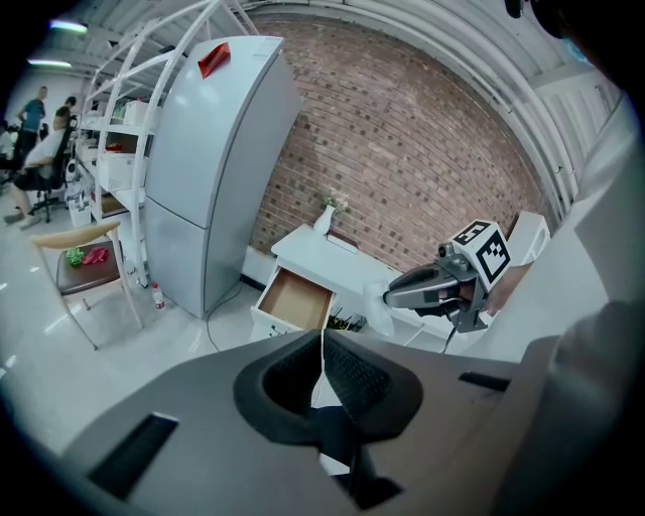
Operator: How far does pixel 294,132 sit from pixel 259,217?
A) 30 in
B) 122 in
C) 246 in
D) 60 in
Robot: A)
Operator: Need the closer of pixel 317,230 and pixel 362,330 to the camera.
A) pixel 317,230
B) pixel 362,330
Robot: A)
Operator: Is pixel 303,139 at a shallower depth than pixel 180,270?
A) No
B) Yes
Robot: A)
Operator: Is pixel 402,254 out past 90 in from the camera?
A) No
B) Yes
Robot: A)
Operator: distance from camera to pixel 259,217?
A) 49 in
B) 184 in
C) 95 in
Robot: A)
Operator: Does pixel 294,132 sit beyond the 60 in mark from the camera?
A) No
B) Yes
Robot: A)
Operator: How long would a straight line from pixel 362,330 to pixel 303,139 be?
A) 148 in
B) 70 in
Robot: B)
